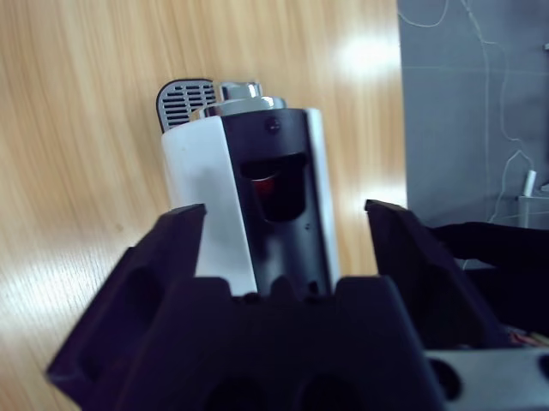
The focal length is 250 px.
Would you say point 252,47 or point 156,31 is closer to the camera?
point 156,31

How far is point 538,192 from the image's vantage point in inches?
94.71

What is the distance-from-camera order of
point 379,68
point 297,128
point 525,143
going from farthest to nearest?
1. point 525,143
2. point 379,68
3. point 297,128

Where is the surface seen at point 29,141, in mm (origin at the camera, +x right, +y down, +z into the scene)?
(-253, -77, 248)

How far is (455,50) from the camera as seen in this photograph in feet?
5.33

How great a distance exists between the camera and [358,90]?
1.333ft

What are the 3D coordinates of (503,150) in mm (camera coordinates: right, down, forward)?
(1804, -553, 2038)

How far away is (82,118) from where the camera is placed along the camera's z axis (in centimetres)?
26.5

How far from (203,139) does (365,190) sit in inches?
14.52

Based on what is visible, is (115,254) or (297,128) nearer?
(297,128)

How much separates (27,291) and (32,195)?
104mm

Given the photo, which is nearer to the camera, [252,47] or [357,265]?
[252,47]

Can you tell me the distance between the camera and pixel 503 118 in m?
1.98

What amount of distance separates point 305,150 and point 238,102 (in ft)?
0.15

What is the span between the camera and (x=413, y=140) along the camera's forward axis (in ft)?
5.19

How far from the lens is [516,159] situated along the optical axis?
2152 millimetres

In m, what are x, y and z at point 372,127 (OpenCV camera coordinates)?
(0.154, -0.154, 0.431)

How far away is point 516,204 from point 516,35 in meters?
1.39

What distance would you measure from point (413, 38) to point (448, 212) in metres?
1.16

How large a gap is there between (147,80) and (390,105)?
37.5cm

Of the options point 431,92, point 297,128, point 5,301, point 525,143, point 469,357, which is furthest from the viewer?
point 525,143

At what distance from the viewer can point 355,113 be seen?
16.18 inches

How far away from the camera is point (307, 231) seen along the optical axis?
15.4 centimetres
